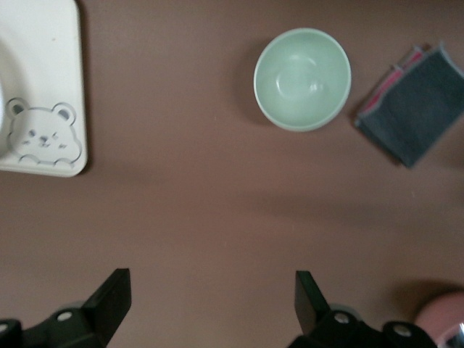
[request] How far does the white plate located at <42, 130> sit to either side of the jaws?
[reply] 27.9 cm to the left.
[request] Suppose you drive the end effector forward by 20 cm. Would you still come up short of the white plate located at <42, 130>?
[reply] Yes.
